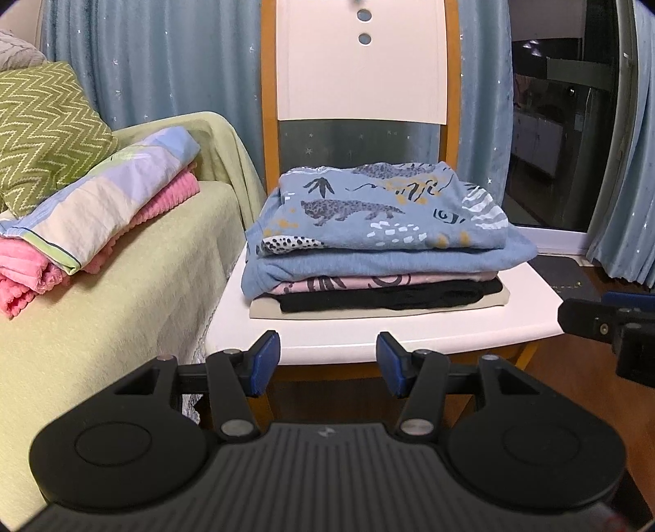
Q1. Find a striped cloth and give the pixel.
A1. x=107, y=196

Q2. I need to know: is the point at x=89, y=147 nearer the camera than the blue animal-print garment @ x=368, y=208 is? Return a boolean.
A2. false

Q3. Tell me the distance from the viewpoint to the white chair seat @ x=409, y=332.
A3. That's 0.259 metres.

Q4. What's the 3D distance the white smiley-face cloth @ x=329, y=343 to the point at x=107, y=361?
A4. I don't see any white smiley-face cloth in this image.

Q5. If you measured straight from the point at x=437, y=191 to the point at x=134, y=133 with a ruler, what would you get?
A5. My estimate is 0.684 metres.

